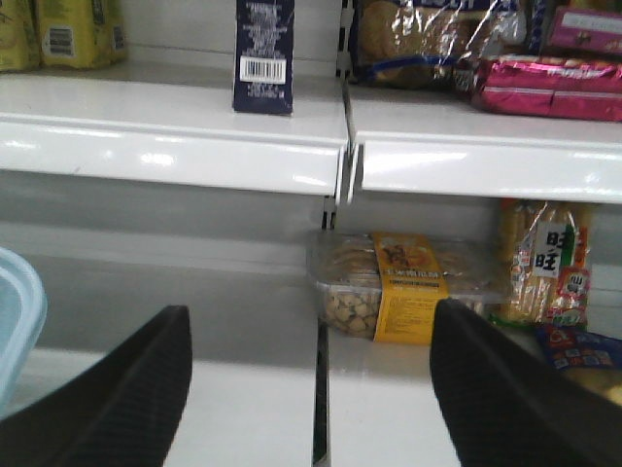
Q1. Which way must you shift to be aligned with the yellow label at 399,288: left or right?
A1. right

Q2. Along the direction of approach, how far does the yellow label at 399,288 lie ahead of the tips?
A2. 14 inches

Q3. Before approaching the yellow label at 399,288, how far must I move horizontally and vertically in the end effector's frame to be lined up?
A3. right: 4 inches, then down: 8 inches

